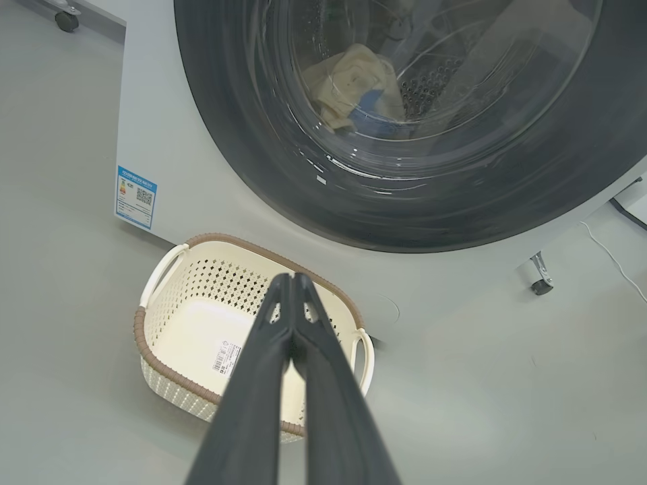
> distance camera the spot at pixel (x=497, y=218)
about 38.8 centimetres
> distance camera the spot at pixel (x=113, y=427)
about 37.4 centimetres
> distance camera the spot at pixel (x=352, y=166)
about 41.6 centimetres
> distance camera the spot at pixel (x=69, y=429)
about 35.1 centimetres
> distance camera the spot at pixel (x=205, y=305)
about 52.5 centimetres
> distance camera the spot at pixel (x=447, y=81)
about 39.5 centimetres
> What distance is there between the spot at pixel (x=205, y=305) and the spot at pixel (x=352, y=166)?
about 32.2 centimetres
> How far away does the spot at pixel (x=484, y=157) sit from the point where this was shot?
about 38.0 centimetres
